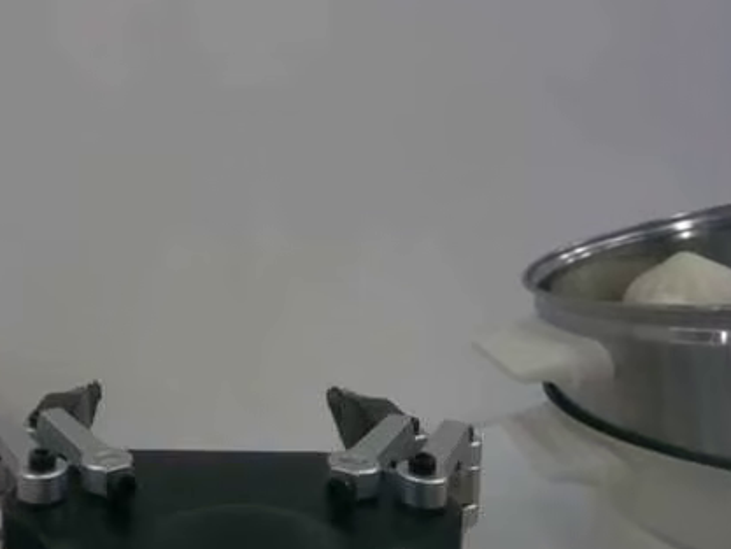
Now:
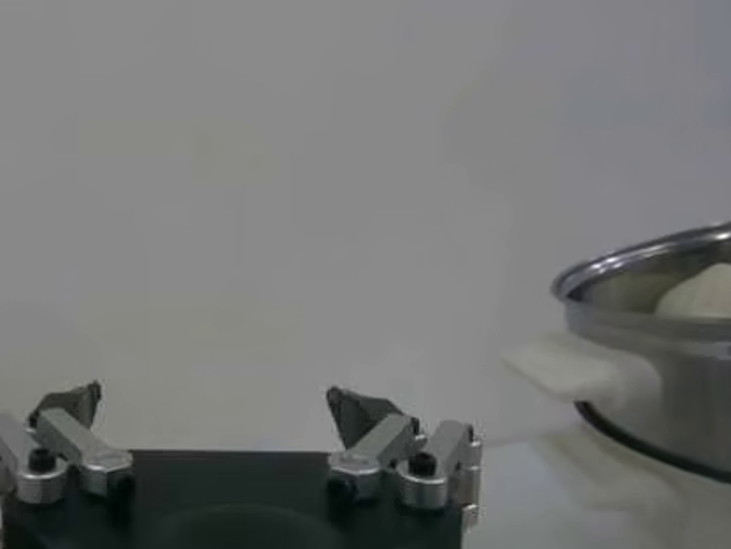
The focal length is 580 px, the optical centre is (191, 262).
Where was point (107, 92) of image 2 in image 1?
[102, 86]
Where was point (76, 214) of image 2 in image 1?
[72, 206]
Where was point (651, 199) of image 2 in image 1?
[630, 188]
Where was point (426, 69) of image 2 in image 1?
[413, 62]
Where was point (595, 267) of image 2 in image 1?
[564, 257]
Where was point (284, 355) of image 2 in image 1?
[276, 341]
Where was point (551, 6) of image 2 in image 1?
[535, 0]
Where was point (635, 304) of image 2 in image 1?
[604, 292]
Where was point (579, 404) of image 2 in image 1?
[546, 385]
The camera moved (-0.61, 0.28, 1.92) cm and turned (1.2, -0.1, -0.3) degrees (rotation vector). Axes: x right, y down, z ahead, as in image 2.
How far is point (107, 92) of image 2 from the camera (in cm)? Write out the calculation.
Match in image 1: (102, 86)
Lens distortion: small
With the camera's turn undone = (102, 86) rotated by (-1.2, 0.1, 0.3) degrees = (104, 99)
Shift in y = 99 − 92 = 7 px, too small to triangulate
Estimated depth ≈ 65.8 cm
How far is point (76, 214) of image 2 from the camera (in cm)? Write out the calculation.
Match in image 1: (72, 206)
Lens distortion: small
With the camera's turn undone = (72, 206) rotated by (-1.2, 0.1, 0.3) degrees = (74, 218)
Shift in y = 218 − 214 = 4 px, too small to triangulate
Estimated depth ≈ 67.1 cm
